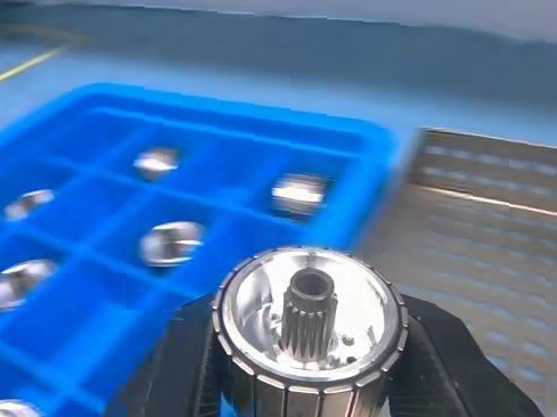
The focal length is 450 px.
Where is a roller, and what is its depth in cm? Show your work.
Pixel: (304, 343)
Edge pixels: (219, 348), (401, 348)
Span in the image = 401 - 219 = 182 px
Real span ≈ 3.1 cm
Distance = focal length × real span / span in the image = 450 × 3.1 / 182 = 7.7 cm
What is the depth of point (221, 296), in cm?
8.2
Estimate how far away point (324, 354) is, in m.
0.08
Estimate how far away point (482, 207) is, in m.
0.30
